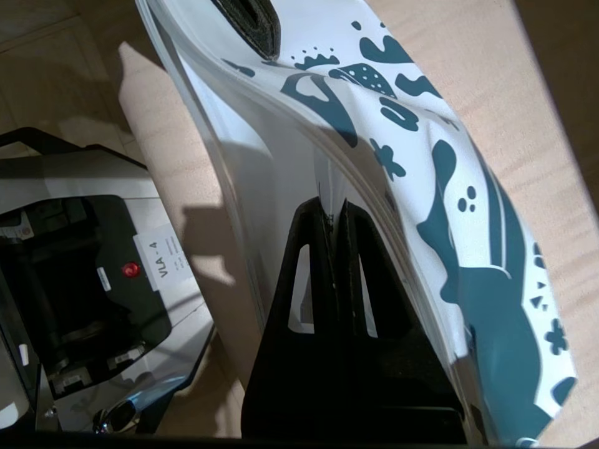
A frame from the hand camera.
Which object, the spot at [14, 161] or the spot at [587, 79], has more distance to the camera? the spot at [14, 161]
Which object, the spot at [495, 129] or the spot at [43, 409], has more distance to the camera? the spot at [43, 409]
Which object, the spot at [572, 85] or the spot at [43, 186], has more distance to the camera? the spot at [43, 186]
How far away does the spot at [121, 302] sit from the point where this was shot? 69.4 cm
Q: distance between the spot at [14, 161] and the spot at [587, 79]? 80.3 cm
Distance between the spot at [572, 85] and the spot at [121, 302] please 69.5 cm
